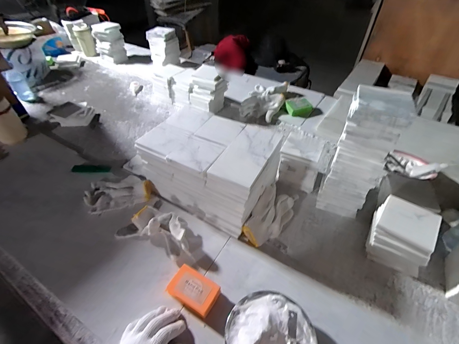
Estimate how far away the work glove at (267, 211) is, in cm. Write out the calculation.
Endpoints: (285, 194), (254, 246)
Physical size ≈ 15.6 cm
Size in the image = sqrt((285 - 254)^2 + (246 - 194)^2) = 61 px
Focal length ≈ 250 px
Depth = focal length * physical size / size in the image = 250 * 15.6 / 61 = 63.9 cm
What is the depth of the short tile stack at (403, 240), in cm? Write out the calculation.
Endpoints: (371, 221), (435, 247)
Physical size ≈ 15.3 cm
Size in the image = sqrt((435 - 371)^2 + (247 - 221)^2) = 69 px
Depth = focal length * physical size / size in the image = 250 * 15.3 / 69 = 55.4 cm
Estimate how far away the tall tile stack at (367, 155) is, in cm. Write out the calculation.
Endpoints: (390, 89), (344, 217)
Physical size ≈ 32.3 cm
Size in the image = sqrt((390 - 344)^2 + (217 - 89)^2) = 136 px
Depth = focal length * physical size / size in the image = 250 * 32.3 / 136 = 59.4 cm
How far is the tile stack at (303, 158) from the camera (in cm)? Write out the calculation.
Endpoints: (306, 134), (293, 187)
Physical size ≈ 15.5 cm
Size in the image = sqrt((306 - 293)^2 + (187 - 134)^2) = 55 px
Depth = focal length * physical size / size in the image = 250 * 15.5 / 55 = 70.5 cm
